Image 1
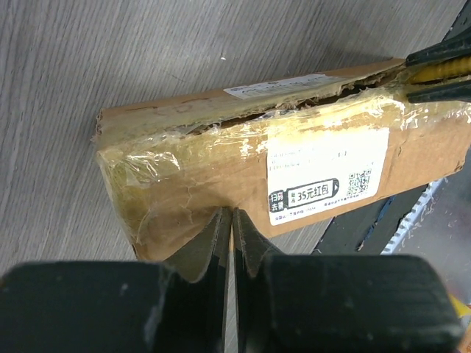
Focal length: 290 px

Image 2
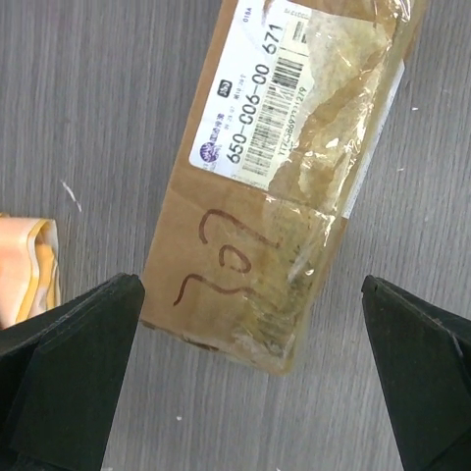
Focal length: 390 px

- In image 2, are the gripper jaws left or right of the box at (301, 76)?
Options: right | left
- left
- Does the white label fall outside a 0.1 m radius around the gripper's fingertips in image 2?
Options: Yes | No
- No
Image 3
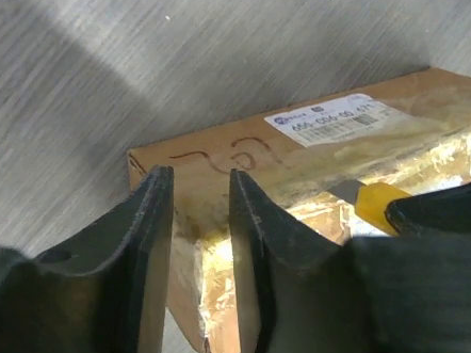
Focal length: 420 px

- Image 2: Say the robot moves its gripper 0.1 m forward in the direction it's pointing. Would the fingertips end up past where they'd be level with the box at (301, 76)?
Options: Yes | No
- Yes
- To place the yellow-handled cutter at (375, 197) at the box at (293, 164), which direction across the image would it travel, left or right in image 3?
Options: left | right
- left
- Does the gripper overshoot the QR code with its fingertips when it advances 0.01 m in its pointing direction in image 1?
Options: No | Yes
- No
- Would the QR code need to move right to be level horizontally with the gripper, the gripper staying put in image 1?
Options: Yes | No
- No
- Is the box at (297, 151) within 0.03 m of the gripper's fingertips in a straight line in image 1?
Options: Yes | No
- No
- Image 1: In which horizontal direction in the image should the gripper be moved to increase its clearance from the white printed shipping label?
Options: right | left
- left
